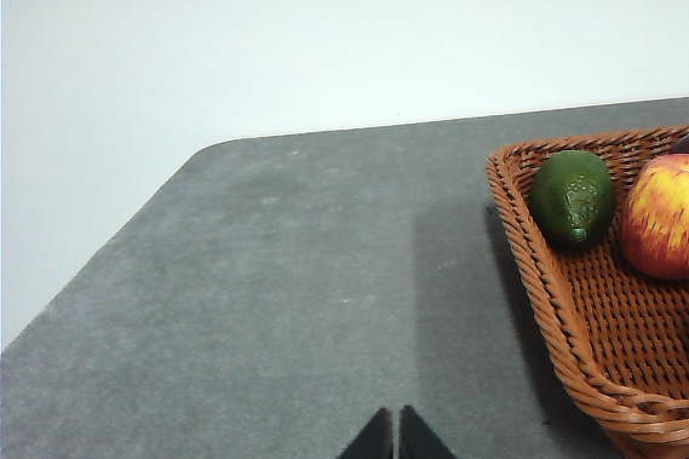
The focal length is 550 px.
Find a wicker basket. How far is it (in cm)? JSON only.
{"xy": [581, 350], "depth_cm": 21.7}
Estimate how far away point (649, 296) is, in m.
0.328
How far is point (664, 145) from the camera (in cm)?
40.7
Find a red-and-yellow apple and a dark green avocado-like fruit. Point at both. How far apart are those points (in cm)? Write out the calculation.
Red-and-yellow apple: pixel (687, 214), depth: about 29.9 cm
Dark green avocado-like fruit: pixel (574, 195), depth: about 35.0 cm
Difference across the image: about 4.8 cm
Depth difference = 35.0 - 29.9 = 5.1 cm
Straight-line distance = sqrt(difference across the image^2 + depth difference^2) = sqrt(4.8^2 + 5.1^2) = 7.0 cm
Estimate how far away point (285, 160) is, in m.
0.635
